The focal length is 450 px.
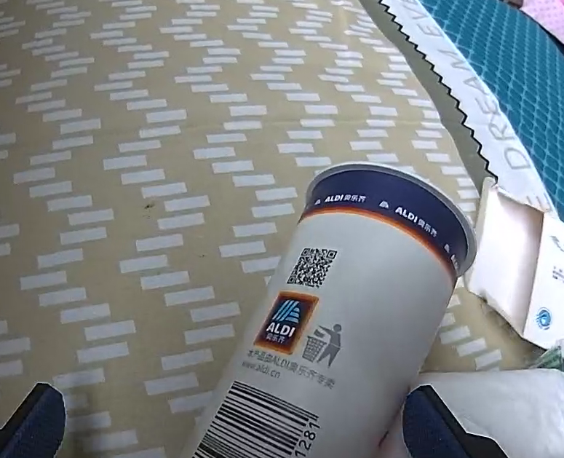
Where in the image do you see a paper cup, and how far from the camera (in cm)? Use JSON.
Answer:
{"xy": [316, 373], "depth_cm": 9.8}

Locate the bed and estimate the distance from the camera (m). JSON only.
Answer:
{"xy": [98, 104], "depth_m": 0.173}

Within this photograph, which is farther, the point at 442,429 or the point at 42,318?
the point at 42,318

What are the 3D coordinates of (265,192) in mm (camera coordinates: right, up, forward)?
(-6, 14, 174)

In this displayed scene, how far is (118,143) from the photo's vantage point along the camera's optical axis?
0.166 metres

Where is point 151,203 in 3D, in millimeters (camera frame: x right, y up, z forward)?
(-47, 10, 158)

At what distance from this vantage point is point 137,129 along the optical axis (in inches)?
6.76

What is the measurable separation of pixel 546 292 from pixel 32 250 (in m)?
0.210

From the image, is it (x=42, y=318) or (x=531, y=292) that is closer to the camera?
(x=42, y=318)

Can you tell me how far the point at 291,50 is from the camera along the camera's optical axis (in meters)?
0.222

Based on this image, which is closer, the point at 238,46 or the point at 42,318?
the point at 42,318

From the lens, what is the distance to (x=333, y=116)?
0.205 m

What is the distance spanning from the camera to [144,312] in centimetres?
13.8

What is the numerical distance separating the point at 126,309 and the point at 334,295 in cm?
7.0

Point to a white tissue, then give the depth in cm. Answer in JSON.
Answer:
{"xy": [530, 416], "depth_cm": 12.5}

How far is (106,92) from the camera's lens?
177 millimetres

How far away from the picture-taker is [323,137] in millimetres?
197

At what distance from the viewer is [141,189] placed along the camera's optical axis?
0.159 m

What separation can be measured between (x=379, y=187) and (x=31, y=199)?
0.393 feet

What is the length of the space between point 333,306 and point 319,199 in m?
0.035
